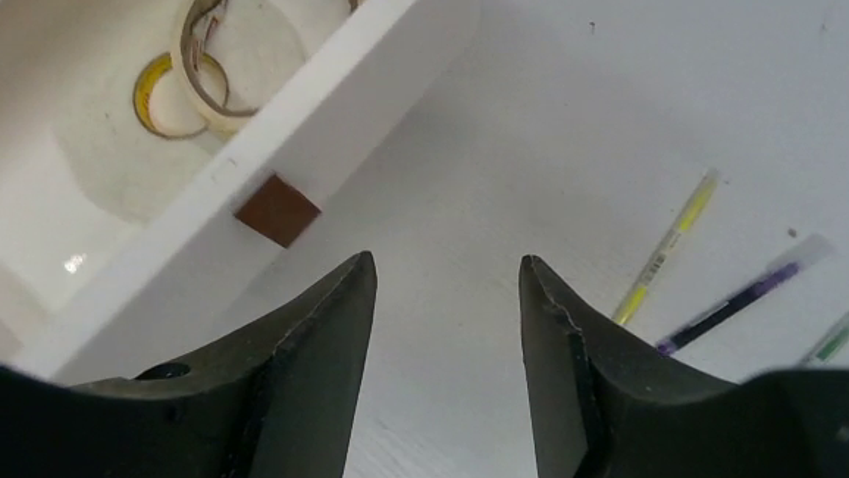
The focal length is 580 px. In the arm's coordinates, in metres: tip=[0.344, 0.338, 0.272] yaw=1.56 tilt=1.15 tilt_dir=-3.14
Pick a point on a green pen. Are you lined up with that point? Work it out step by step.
Green pen: pixel (843, 330)
Where the gripper would land, going straight down: (474, 324)
Offset right in the image ≈ 0.248 m
Offset up in the image ≈ -0.003 m
Image right, in the arm's axes = (cos(yaw), sin(yaw)) = (cos(1.56), sin(1.56)) = (0.011, 1.000)
Image up, in the arm's axes = (-sin(yaw), cos(yaw)) = (-1.000, 0.011)
Move = offset right * image right + offset up * image up = 0.248 * (0.011, 1.000) + (-0.003) * (-1.000, 0.011) = (0.006, 0.248) m
Goal = tip + move = (0.344, 0.338) + (0.006, 0.248) = (0.350, 0.586) m
Distance to move = sqrt(0.006^2 + 0.248^2) = 0.248 m
Lined up (within 0.02 m)? 0.248 >= 0.02, so no
